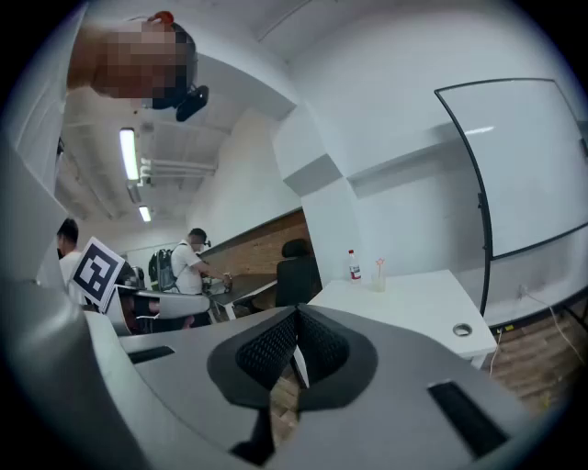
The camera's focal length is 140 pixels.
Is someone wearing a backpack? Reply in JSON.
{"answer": "yes"}
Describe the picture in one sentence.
A fisheye view past a gripper's dark jaws shows a white-walled room with a whiteboard, a white table holding a bottle, a black chair and several people.
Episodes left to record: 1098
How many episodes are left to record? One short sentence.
There are 1098 episodes left to record.
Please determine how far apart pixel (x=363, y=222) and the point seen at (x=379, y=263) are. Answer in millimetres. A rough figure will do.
460
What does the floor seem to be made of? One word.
Wood
